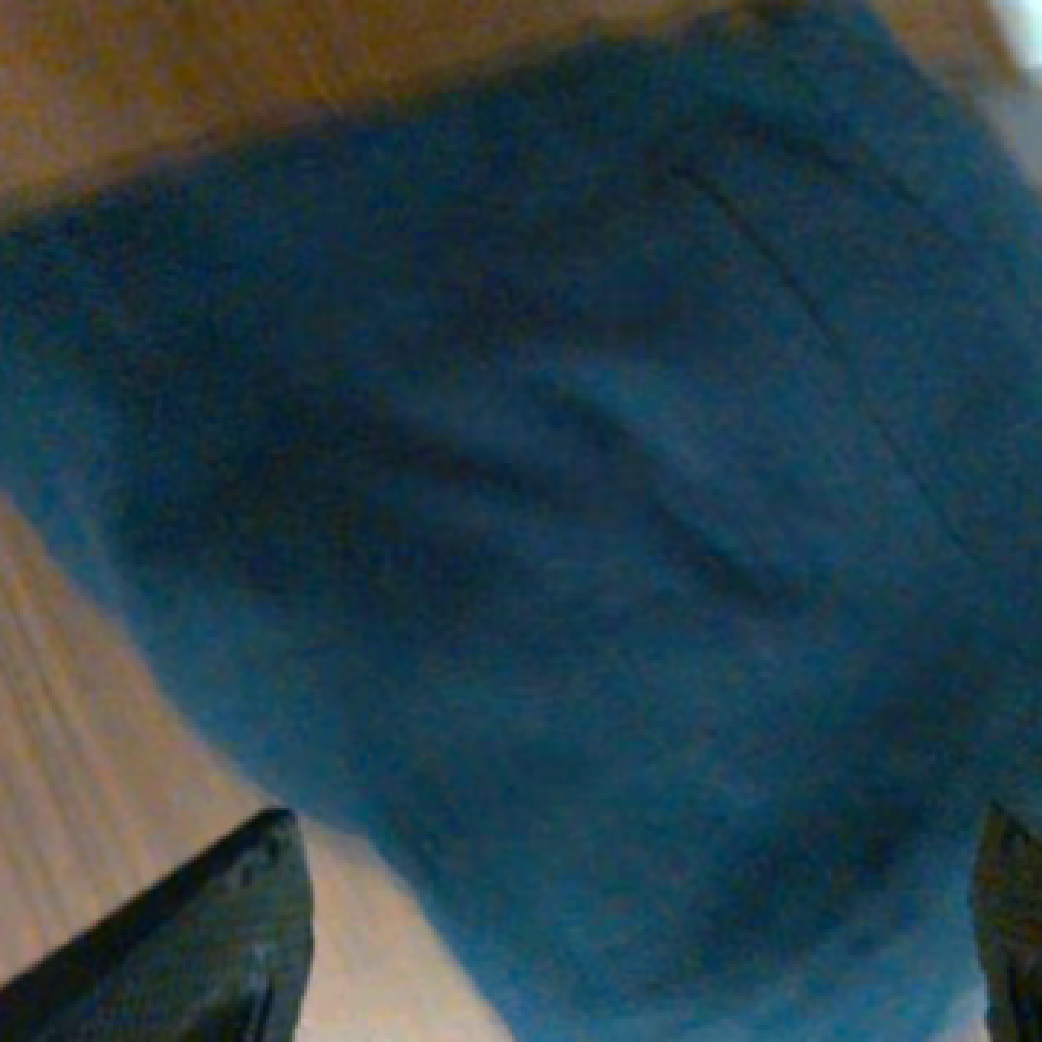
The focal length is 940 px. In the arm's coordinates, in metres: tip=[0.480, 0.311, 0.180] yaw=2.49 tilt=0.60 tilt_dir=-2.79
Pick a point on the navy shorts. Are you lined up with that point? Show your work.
Navy shorts: at (591, 493)
Where the gripper would land if lowered vertically: (439, 682)
Offset right in the image ~ 0.038 m
Offset up in the image ~ 0.048 m
Image right, in the arm's axes = (cos(yaw), sin(yaw)) = (cos(2.49), sin(2.49)) = (-0.795, 0.606)
Image up, in the arm's axes = (-sin(yaw), cos(yaw)) = (-0.606, -0.795)
Move = offset right * image right + offset up * image up = 0.038 * (-0.795, 0.606) + 0.048 * (-0.606, -0.795) = (-0.059, -0.015) m
New position = tip + move = (0.480, 0.311) + (-0.059, -0.015) = (0.421, 0.296) m
Length of the move = sqrt((-0.059)**2 + (-0.015)**2) = 0.061 m
Lined up (within 0.02 m)? 0.061 >= 0.02, so no
